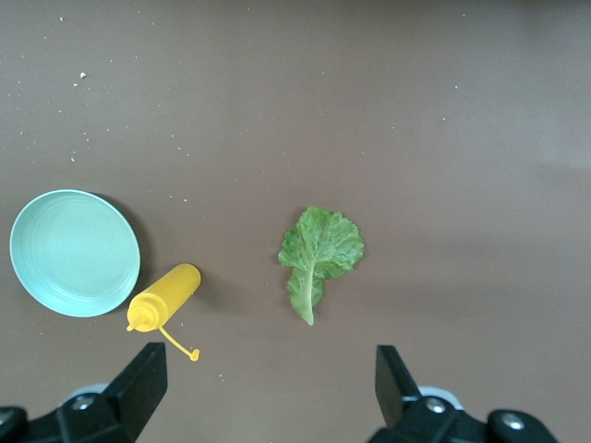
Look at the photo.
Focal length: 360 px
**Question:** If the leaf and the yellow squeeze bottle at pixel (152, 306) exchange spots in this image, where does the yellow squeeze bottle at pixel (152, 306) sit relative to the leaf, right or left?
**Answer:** Right

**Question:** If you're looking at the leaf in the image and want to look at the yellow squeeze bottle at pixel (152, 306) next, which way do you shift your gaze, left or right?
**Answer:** Left

